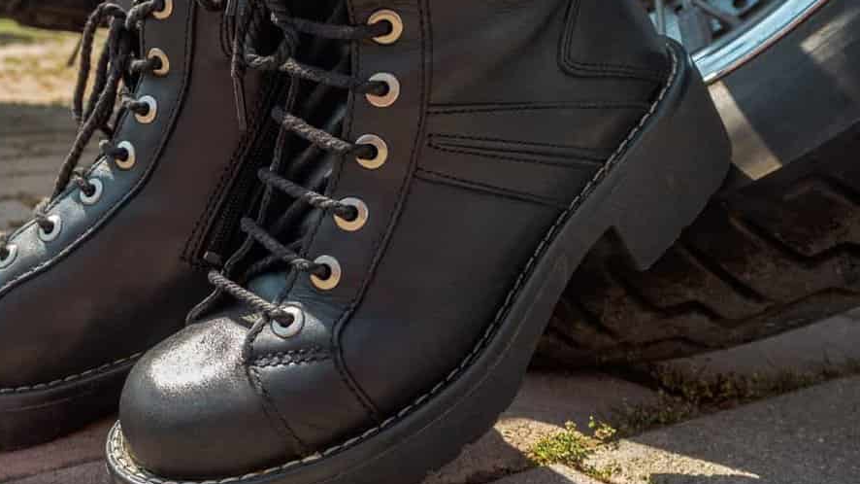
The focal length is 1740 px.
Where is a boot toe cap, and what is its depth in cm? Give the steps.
Position in the image: (200, 407)
Edge pixels: (149, 351), (253, 469)
Size in the image = sqrt((253 - 149)^2 + (469 - 351)^2) = 157 px
True size ≈ 5.6 cm
Distance from the camera = focal length * true size / size in the image = 1740 * 5.6 / 157 = 62.1 cm
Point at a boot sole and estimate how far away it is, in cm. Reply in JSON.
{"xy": [483, 378], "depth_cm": 63.2}
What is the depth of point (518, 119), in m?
0.652
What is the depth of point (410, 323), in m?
0.630
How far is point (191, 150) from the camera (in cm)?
69.5
